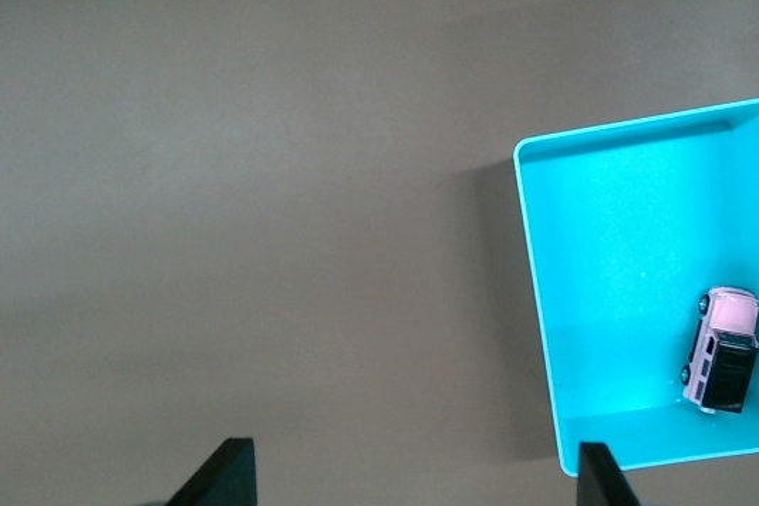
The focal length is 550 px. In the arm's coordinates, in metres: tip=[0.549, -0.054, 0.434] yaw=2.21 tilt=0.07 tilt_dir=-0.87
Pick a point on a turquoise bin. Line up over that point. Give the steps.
Turquoise bin: at (624, 279)
Going straight down, the gripper lands at: (470, 269)
Offset right in the image ≈ 0.151 m
Offset up in the image ≈ -0.014 m
Image right, in the arm's axes = (cos(yaw), sin(yaw)) = (cos(2.21), sin(2.21)) = (-0.597, 0.803)
Image up, in the arm's axes = (-sin(yaw), cos(yaw)) = (-0.803, -0.597)
Move = offset right × image right + offset up × image up = 0.151 × (-0.597, 0.803) + (-0.014) × (-0.803, -0.597) = (-0.079, 0.130) m
Target = tip + move = (0.549, -0.054) + (-0.079, 0.130) = (0.470, 0.076) m
Length of the move = √((-0.079)² + 0.130²) = 0.152 m
Lined up before moving (within 0.02 m)? 0.152 ≥ 0.02, so no
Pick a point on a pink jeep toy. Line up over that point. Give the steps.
Pink jeep toy: at (724, 350)
Going straight down, the gripper lands at: (470, 269)
Offset right in the image ≈ 0.226 m
Offset up in the image ≈ -0.068 m
Image right, in the arm's axes = (cos(yaw), sin(yaw)) = (cos(2.21), sin(2.21)) = (-0.597, 0.803)
Image up, in the arm's axes = (-sin(yaw), cos(yaw)) = (-0.803, -0.597)
Move = offset right × image right + offset up × image up = 0.226 × (-0.597, 0.803) + (-0.068) × (-0.803, -0.597) = (-0.080, 0.222) m
Target = tip + move = (0.549, -0.054) + (-0.080, 0.222) = (0.469, 0.168) m
Length of the move = √((-0.080)² + 0.222²) = 0.236 m
Lined up before moving (within 0.02 m)? 0.236 ≥ 0.02, so no
